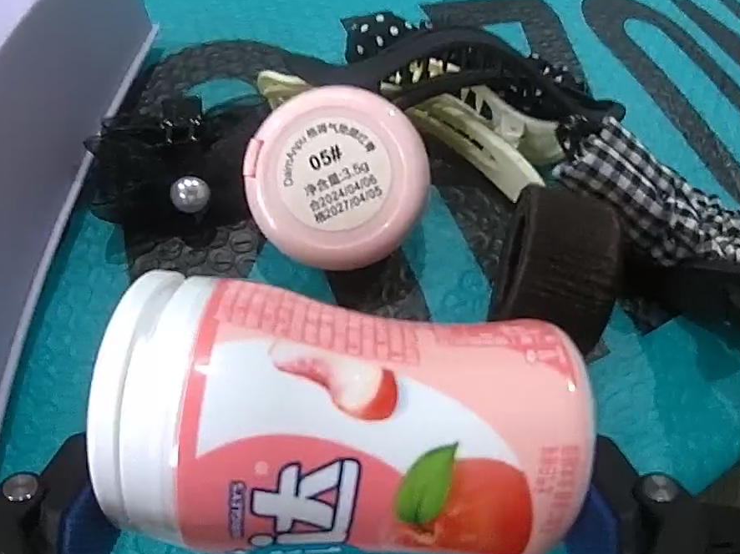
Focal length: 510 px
the pink round compact_width: 4.8 centimetres
the pink peach gum bottle depth from viewpoint: 7.0 centimetres
true distance the pink round compact at (337, 164) to the pink peach gum bottle at (254, 417): 7.6 centimetres
